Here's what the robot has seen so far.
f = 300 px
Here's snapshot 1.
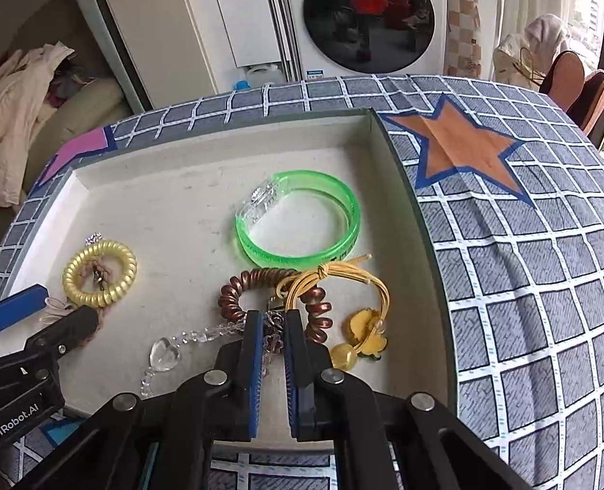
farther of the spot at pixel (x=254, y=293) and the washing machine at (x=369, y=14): The washing machine at (x=369, y=14)
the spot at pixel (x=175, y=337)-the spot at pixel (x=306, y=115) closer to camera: The spot at pixel (x=175, y=337)
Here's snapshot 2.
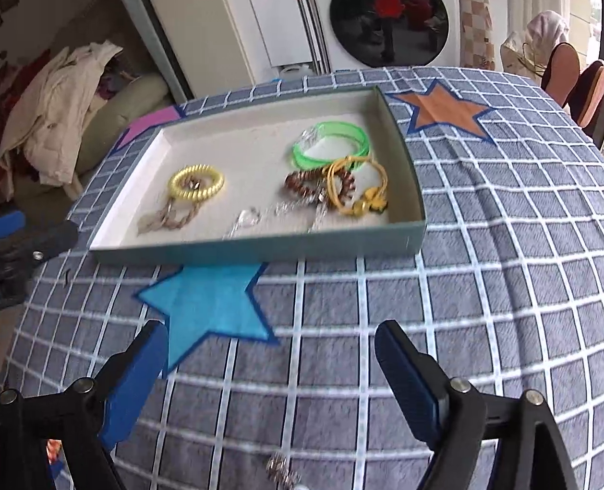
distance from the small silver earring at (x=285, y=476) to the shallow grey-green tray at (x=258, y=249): 6 inches
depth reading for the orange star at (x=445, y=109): 12 inches
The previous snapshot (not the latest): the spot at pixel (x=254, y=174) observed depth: 9 inches
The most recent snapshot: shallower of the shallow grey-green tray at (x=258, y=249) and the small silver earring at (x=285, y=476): The small silver earring
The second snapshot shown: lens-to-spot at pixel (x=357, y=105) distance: 12 inches
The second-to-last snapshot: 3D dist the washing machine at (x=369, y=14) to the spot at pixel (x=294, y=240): 42 inches
